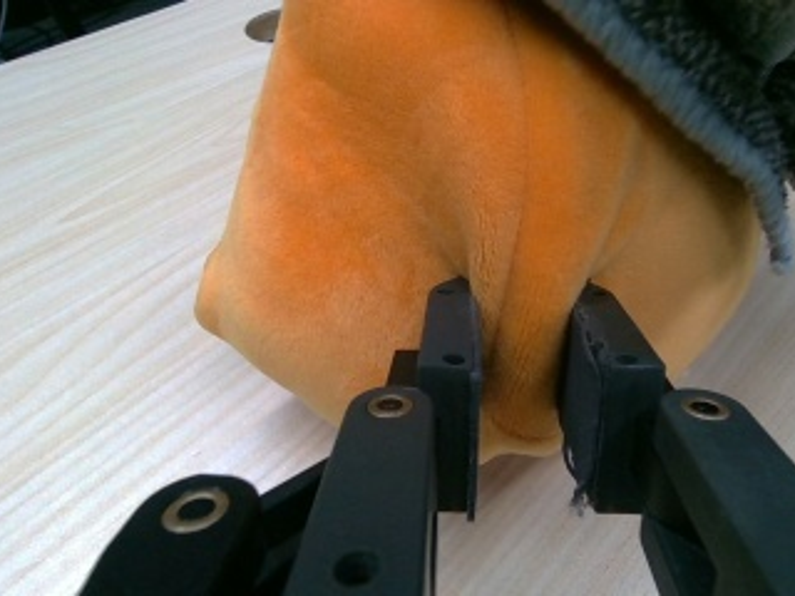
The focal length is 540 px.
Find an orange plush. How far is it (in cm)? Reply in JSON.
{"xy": [463, 155], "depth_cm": 10.6}
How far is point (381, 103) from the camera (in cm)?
10.8
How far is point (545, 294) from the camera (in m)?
0.09
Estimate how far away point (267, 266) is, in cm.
11.3
